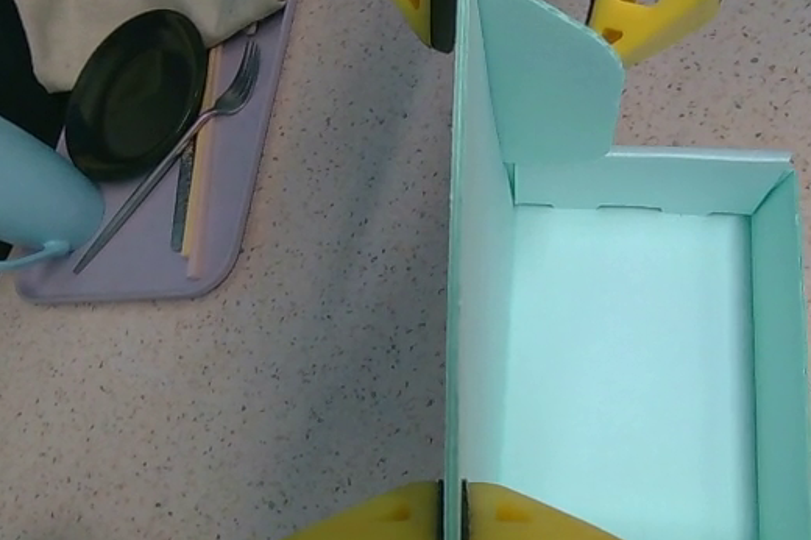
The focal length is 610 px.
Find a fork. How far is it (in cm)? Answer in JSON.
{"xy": [230, 102], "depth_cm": 46.2}
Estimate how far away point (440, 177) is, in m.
0.376
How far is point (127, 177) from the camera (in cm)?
47.0
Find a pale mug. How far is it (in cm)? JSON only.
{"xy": [2, 169], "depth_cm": 40.0}
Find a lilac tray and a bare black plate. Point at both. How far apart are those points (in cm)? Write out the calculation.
Lilac tray: at (97, 275), depth ~ 45.9 cm
Bare black plate: at (134, 89), depth ~ 49.7 cm
Difference in the image plane ~ 15.5 cm
Depth difference = 49.7 - 45.9 = 3.8 cm
Straight-line distance = sqrt(difference in the image plane**2 + depth difference**2) = sqrt(15.5**2 + 3.8**2) = 16.0 cm
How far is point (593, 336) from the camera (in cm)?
24.0
